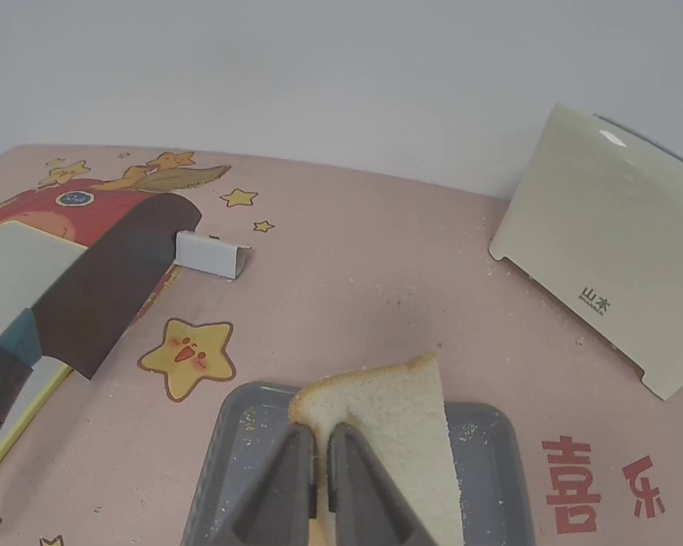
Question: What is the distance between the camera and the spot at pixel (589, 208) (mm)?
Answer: approximately 204 mm

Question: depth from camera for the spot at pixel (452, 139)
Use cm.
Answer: approximately 37.6 cm

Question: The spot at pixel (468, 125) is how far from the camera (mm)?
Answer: approximately 360 mm

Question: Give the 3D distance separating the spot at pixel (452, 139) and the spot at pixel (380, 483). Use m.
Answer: approximately 0.408 m

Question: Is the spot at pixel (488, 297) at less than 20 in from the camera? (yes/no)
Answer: yes

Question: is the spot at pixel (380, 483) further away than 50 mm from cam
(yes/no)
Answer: yes

